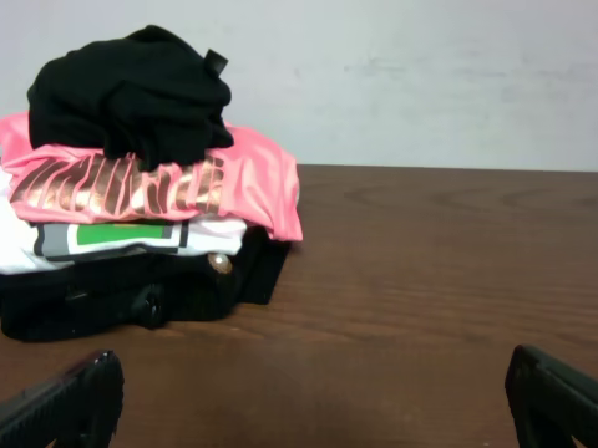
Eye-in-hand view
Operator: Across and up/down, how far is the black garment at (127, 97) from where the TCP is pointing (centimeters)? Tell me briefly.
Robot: Move 13.0 centimeters left and 2.6 centimeters up to align with the black garment at (127, 97).
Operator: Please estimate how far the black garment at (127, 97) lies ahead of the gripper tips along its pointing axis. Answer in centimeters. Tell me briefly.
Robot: Approximately 23.2 centimeters.
